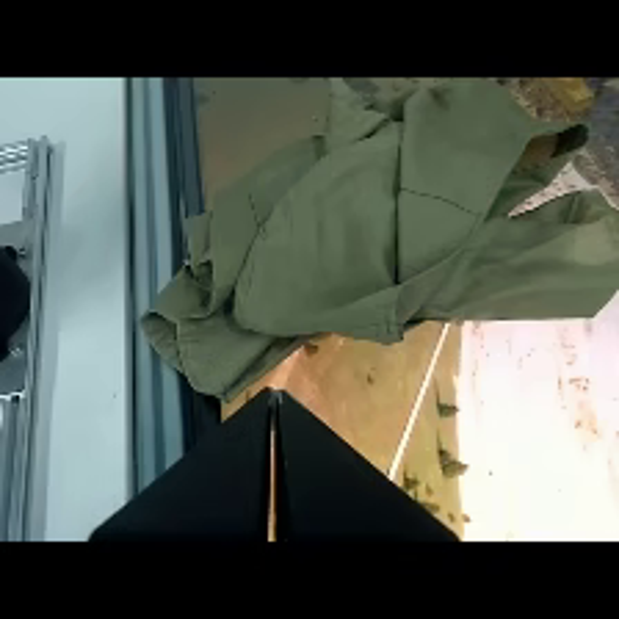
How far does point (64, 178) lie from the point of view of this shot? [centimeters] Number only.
64.4
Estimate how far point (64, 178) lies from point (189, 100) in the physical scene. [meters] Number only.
0.154
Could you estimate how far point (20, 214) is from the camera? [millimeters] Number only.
619
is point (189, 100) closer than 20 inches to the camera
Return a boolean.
false
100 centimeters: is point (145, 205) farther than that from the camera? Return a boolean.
false
